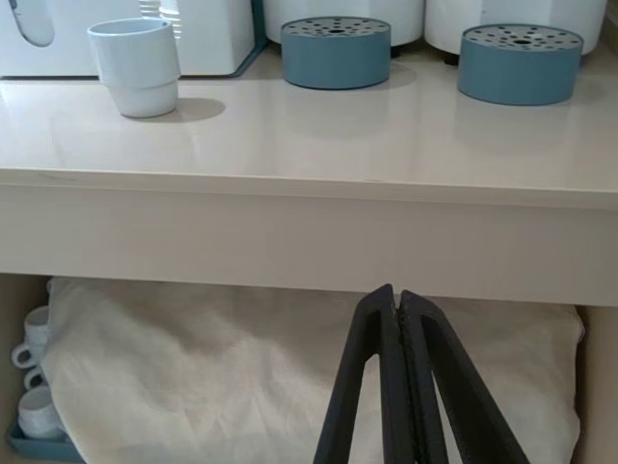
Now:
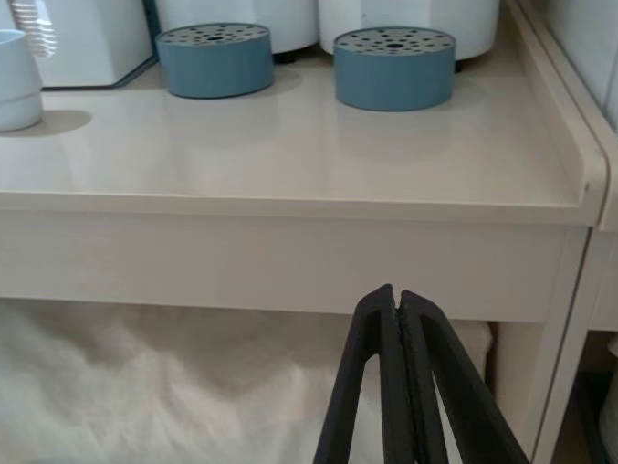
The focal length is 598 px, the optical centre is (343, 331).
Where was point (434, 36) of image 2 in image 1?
[557, 33]
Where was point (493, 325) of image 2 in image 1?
[585, 316]
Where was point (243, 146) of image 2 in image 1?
[390, 136]
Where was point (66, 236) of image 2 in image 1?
[228, 220]
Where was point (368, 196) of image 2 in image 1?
[540, 185]
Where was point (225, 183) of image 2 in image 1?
[393, 170]
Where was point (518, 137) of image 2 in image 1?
out of view
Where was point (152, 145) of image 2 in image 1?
[300, 133]
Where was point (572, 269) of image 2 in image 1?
out of view
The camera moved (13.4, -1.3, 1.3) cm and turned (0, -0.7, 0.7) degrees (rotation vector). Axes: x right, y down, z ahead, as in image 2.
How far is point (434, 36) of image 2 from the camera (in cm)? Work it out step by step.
Match in image 1: (557, 33)
Lens distortion: small
Without the rotation = (557, 33) rotated by (0, 0.7, -0.7) degrees = (562, 29)
Shift in x = 562 − 434 = 128 px
Pixels from centre = 562 − 343 = 219 px
Depth = (focal length × move right − pixels from centre × move ahead) / shift = (598 × 13.4 − 219 × 1.3) / 128 = (8013.2 − 284.7) / 128 = 7728.5 / 128 = 60.4 cm
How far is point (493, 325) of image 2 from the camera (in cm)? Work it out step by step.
Match in image 1: (585, 316)
Lens distortion: small
Without the rotation = (585, 316) rotated by (0, 0.7, -0.7) degrees = (593, 313)
Shift in x = 593 − 493 = 100 px
Pixels from centre = 593 − 343 = 250 px
Depth = (focal length × move right − pixels from centre × move ahead) / shift = (598 × 13.4 − 250 × 1.3) / 100 = (8013.2 − 325) / 100 = 7688.2 / 100 = 76.9 cm
